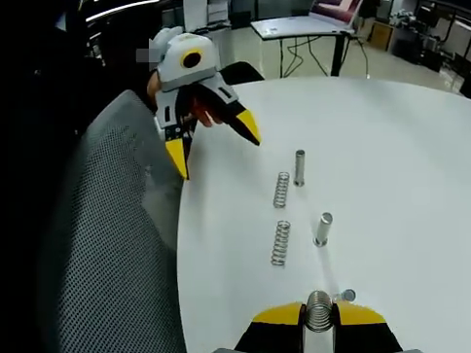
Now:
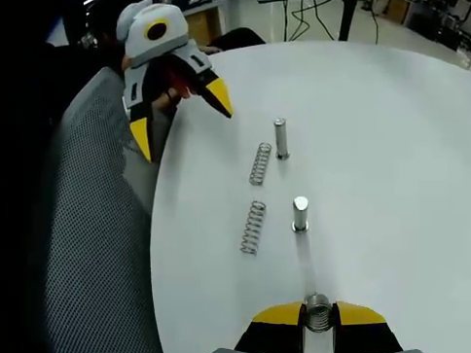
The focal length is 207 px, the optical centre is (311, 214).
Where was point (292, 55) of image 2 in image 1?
[297, 91]
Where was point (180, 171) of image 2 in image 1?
[205, 194]
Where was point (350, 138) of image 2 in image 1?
[356, 167]
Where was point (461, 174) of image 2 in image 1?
[452, 191]
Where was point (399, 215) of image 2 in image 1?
[402, 229]
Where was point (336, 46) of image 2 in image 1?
[336, 82]
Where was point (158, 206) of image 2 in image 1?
[183, 226]
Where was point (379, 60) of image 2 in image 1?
[374, 93]
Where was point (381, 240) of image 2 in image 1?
[389, 250]
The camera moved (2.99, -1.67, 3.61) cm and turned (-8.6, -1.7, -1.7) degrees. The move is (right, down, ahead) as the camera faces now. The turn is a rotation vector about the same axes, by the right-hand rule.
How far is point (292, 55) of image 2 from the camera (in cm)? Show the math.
Match in image 1: (297, 91)
Lens distortion: too large to triangulate
Depth ≈ 35.4 cm
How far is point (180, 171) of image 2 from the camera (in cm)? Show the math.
Match in image 1: (205, 194)
Lens distortion: too large to triangulate
Depth ≈ 23.2 cm
